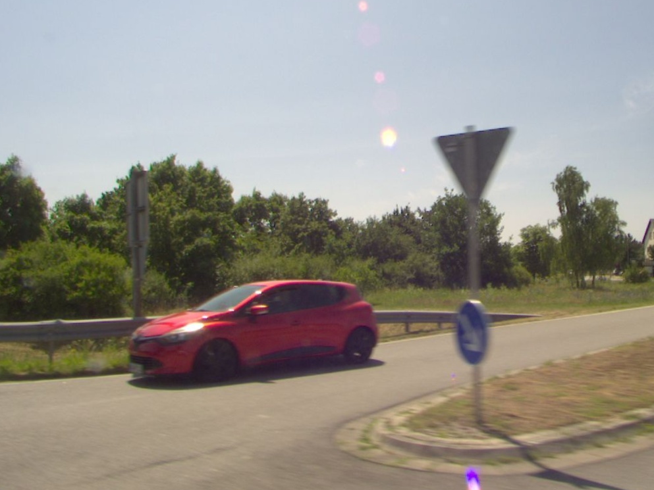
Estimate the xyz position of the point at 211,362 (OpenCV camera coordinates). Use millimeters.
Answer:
(-1589, 1589, 9405)

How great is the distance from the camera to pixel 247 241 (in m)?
59.4

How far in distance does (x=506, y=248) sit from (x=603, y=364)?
157ft

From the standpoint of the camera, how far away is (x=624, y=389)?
729 cm

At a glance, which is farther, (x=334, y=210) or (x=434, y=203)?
(x=434, y=203)

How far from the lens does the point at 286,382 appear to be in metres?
9.34

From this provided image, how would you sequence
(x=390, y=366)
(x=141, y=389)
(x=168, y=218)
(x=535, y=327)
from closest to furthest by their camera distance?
(x=141, y=389) < (x=390, y=366) < (x=535, y=327) < (x=168, y=218)

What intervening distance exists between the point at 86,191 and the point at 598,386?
4650 cm

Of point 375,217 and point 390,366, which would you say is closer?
point 390,366

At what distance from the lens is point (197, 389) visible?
8991 mm

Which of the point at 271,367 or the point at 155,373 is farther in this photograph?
the point at 271,367

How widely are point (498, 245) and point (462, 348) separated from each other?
52825mm

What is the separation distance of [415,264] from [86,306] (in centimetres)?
2866

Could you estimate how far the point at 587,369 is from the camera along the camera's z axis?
29.1 ft

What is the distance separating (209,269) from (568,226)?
30168 millimetres

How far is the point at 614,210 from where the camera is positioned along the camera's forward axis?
52364mm

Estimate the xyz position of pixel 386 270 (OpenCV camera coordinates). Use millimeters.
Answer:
(5137, 2075, 54214)

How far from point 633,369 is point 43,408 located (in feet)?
25.3

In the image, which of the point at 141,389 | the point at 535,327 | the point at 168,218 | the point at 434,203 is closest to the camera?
the point at 141,389

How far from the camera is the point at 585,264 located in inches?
1955

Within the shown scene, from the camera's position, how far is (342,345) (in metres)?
10.7

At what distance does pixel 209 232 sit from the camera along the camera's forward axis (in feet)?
131

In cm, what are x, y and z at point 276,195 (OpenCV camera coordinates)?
(-494, -496, 6879)
